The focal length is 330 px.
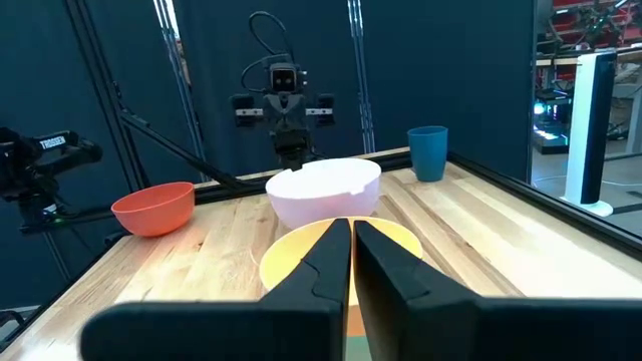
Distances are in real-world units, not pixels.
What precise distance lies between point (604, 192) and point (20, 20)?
3.496 meters

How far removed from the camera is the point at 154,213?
0.578 m

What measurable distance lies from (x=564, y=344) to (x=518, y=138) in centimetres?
202.8

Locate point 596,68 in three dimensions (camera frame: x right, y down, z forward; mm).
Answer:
(1578, -647, 1849)

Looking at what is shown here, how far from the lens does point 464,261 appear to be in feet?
1.314

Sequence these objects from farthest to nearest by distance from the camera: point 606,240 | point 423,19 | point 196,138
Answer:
point 196,138 → point 423,19 → point 606,240

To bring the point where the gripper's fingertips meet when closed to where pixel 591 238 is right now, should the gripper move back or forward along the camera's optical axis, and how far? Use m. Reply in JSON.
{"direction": "forward", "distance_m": 0.293}

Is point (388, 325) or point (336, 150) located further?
point (336, 150)

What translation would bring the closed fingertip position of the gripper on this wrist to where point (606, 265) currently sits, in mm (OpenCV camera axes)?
(303, 73, 245)

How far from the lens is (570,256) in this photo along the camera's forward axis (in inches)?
14.81

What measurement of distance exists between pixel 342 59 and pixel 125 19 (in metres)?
1.042

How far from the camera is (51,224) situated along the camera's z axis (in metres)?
0.754

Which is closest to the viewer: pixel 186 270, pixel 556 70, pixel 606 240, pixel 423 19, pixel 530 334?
pixel 530 334

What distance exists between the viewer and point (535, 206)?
0.501 meters

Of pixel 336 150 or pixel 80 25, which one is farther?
pixel 336 150

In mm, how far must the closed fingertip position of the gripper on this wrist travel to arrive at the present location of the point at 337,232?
18

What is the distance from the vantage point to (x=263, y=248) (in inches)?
20.23

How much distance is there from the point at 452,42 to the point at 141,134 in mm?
1461

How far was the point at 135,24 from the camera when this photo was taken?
1535mm

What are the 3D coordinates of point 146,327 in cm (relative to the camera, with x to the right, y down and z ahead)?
(-1.8, 1.5, 3.3)

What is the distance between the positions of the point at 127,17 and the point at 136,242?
1394 mm

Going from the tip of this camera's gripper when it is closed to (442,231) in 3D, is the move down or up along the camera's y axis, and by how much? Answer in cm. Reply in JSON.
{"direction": "down", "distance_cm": 5.4}

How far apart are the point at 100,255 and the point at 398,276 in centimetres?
66.5

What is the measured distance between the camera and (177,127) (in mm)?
1680

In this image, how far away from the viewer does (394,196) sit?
62.9 cm

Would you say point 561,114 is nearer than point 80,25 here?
No

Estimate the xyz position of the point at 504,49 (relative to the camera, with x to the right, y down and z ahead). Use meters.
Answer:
(0.909, -0.654, 1.603)
